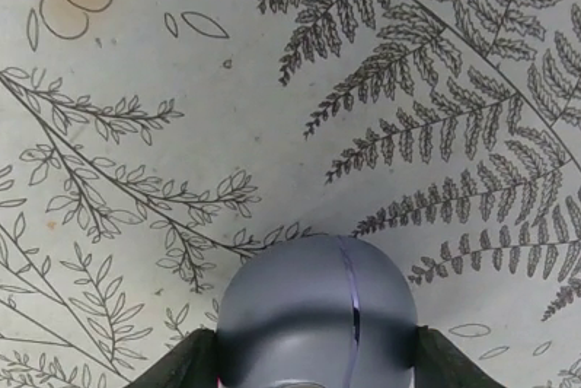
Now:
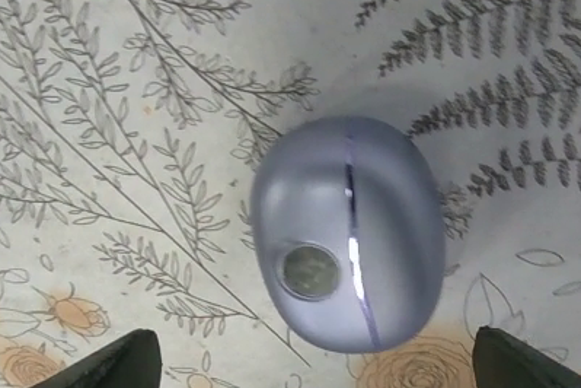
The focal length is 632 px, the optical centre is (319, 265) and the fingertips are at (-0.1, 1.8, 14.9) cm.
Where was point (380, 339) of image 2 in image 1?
out of view
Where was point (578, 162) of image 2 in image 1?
[511, 249]
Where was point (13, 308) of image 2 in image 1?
out of view
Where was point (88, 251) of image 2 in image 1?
out of view
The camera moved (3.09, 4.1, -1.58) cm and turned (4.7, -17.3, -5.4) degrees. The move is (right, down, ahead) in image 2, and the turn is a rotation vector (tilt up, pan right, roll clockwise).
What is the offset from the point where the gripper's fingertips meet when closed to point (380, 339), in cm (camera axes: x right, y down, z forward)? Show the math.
Match in image 1: out of view, so can't triangulate
Estimated depth ≈ 16.2 cm
Right of the camera = (x − centre x) × depth / focal length = (380 − 319) × 16.2 / 632 = 1.6 cm
Down from the camera = (y − centre y) × depth / focal length = (339 − 265) × 16.2 / 632 = 1.9 cm
Offset = (right, down, depth) − fingertips = (1.6, 1.9, 16.2) − (-0.1, 1.8, 14.9) = (1.7, 0.1, 1.3) cm
Between the fingers? maybe
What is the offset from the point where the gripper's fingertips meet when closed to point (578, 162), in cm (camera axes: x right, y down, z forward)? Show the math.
Match in image 1: (511, 249)
Lens distortion: small
Corrected for the turn = (511, 249) rotated by (-4.7, 17.3, 5.4) degrees = (747, 334)
Disparity in y = 334 − 162 = 172 px
Pixels from centre = 334 − 265 = 69 px
Depth = (focal length × move down − pixels from centre × move ahead) / disparity = (632 × 4.1 − 69 × (-1.58)) / 172 = (2591.2 − (-109.02)) / 172 = 2700.22 / 172 = 15.7 cm
Right of the camera = (x − centre x) × depth / focal length = (578 − 319) × 15.7 / 632 = 6.4 cm
Down from the camera = (y − centre y) × depth / focal length = (162 − 265) × 15.7 / 632 = -2.6 cm
Offset = (right, down, depth) − fingertips = (6.4, -2.6, 15.7) − (-0.1, 1.8, 14.9) = (6.5, -4.4, 0.8) cm
Between the fingers? no
